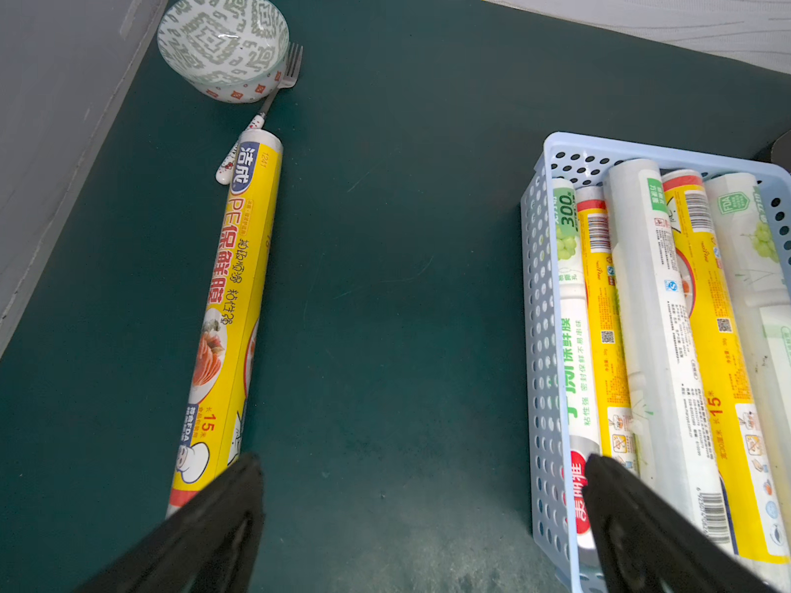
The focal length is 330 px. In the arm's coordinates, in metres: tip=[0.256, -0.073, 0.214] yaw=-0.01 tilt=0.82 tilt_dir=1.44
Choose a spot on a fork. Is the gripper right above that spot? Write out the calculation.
Fork: pixel (285, 82)
Spot straight below the gripper: (399, 433)
Offset right in the picture ~ -0.136 m
Offset up in the picture ~ 0.341 m
Picture right, in the arm's axes = (cos(yaw), sin(yaw)) = (cos(-0.01), sin(-0.01)) = (1.000, -0.010)
Picture up, in the arm's axes = (-sin(yaw), cos(yaw)) = (0.010, 1.000)
Move = offset right * picture right + offset up * picture up = -0.136 * (1.000, -0.010) + 0.341 * (0.010, 1.000) = (-0.133, 0.342) m
New position = tip + move = (0.256, -0.073) + (-0.133, 0.342) = (0.123, 0.269) m
Distance to move = sqrt((-0.133)**2 + 0.342**2) = 0.367 m
Lined up (within 0.02 m)? 0.367 >= 0.02, so no
